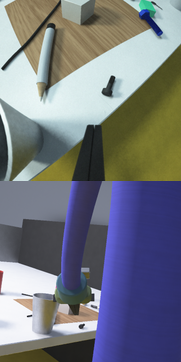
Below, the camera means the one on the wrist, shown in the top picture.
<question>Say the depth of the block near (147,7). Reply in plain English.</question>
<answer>The block near (147,7) lies at roughly 241 millimeters from the camera.</answer>
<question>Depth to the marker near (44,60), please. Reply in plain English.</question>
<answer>The camera is separated from the marker near (44,60) by 177 millimeters.</answer>
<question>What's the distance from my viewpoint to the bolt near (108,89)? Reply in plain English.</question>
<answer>The camera sees the bolt near (108,89) at a depth of 171 millimeters.</answer>
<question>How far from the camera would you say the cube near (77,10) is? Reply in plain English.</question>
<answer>Along the camera's viewing axis, the cube near (77,10) is 193 millimeters out.</answer>
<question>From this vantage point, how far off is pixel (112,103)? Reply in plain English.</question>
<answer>The distance from the camera to pixel (112,103) is 181 millimeters.</answer>
